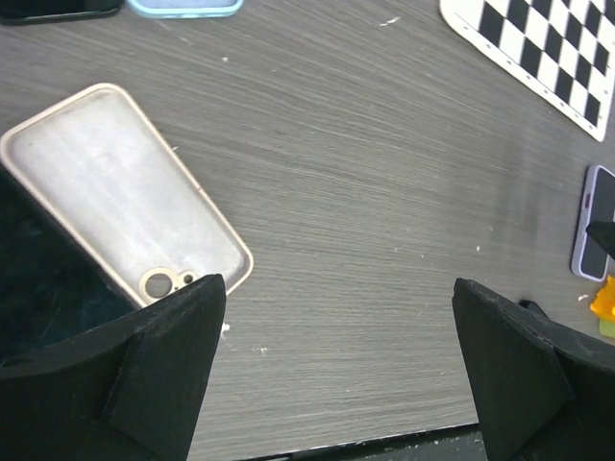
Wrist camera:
How far ahead of the fingertips, along the gripper's axis, is the black phone located at (26, 292) in metres? 0.039 m
For alignment with the black phone located at (26, 292), what lateral step should the arm take in metres? 0.173 m left
